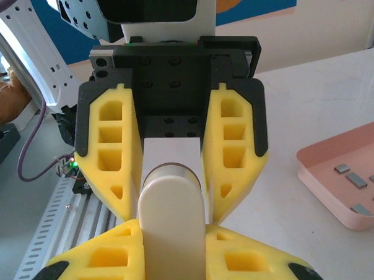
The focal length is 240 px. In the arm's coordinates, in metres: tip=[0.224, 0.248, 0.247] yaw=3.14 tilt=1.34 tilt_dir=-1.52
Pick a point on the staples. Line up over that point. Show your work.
Staples: pixel (355, 179)
Spot straight below the gripper: (178, 235)
Gap right in the picture ≈ 0.217 m
Gap up in the picture ≈ 0.189 m
Picture right, in the arm's axes = (cos(yaw), sin(yaw)) = (cos(3.14), sin(3.14)) = (-1.000, 0.002)
Picture up, in the arm's axes = (-sin(yaw), cos(yaw)) = (-0.002, -1.000)
Move = gap right * picture right + gap up * picture up = 0.217 * (-1.000, 0.002) + 0.189 * (-0.002, -1.000) = (-0.217, -0.189) m
New position = tip + move = (0.224, 0.248) + (-0.217, -0.189) = (0.007, 0.059) m
Length of the move = sqrt((-0.217)^2 + (-0.189)^2) = 0.288 m
Lined up already (within 0.02 m)? 0.288 >= 0.02, so no
